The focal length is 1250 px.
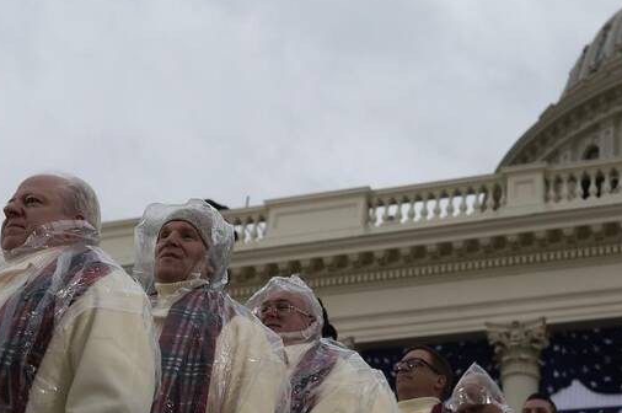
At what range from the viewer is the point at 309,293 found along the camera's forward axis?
18.6 ft

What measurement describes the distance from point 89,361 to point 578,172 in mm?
19190

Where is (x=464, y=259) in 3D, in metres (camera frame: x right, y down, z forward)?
(2.63, 0.92, 21.44)

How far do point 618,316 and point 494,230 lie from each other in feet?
8.27

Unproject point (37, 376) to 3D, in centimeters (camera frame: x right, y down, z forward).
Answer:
(-83, 52, 386)

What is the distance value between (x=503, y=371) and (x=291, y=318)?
1502cm

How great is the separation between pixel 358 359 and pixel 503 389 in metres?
14.7

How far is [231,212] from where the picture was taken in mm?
23837

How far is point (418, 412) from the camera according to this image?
20.6 feet

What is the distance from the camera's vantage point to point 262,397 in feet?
14.4

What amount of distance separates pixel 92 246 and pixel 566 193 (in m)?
18.2

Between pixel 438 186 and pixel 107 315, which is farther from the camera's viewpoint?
pixel 438 186

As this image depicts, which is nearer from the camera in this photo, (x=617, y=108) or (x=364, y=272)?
(x=364, y=272)

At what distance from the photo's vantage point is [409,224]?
22342 mm

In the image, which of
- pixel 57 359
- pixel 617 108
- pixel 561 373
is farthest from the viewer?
pixel 617 108

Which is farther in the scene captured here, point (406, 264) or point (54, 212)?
point (406, 264)

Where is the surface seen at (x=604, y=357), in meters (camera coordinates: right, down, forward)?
(4.66, 2.39, 19.88)

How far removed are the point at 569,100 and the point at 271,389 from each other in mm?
42633

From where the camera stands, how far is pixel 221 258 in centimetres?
505

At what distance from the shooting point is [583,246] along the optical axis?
67.8 ft

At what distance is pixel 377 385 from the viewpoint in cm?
547

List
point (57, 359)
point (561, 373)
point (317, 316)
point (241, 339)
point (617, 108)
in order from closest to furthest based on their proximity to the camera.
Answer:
point (57, 359), point (241, 339), point (317, 316), point (561, 373), point (617, 108)

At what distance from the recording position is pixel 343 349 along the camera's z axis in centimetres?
560
